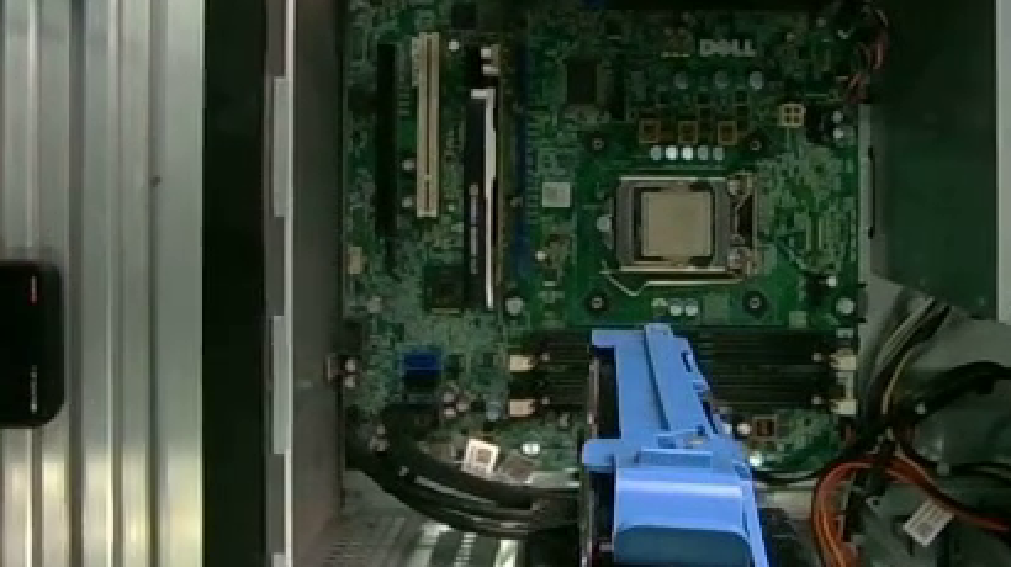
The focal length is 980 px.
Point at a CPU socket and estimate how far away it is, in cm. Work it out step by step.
Pixel: (684, 228)
Opposite edges: (615, 228), (753, 228)
Size in the image = 753 − 615 = 138 px
True size ≈ 6.5 cm
Depth = focal length × true size / size in the image = 980 × 6.5 / 138 = 46.2 cm
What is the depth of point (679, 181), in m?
0.458
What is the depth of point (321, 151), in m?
0.428
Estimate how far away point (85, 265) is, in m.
0.476
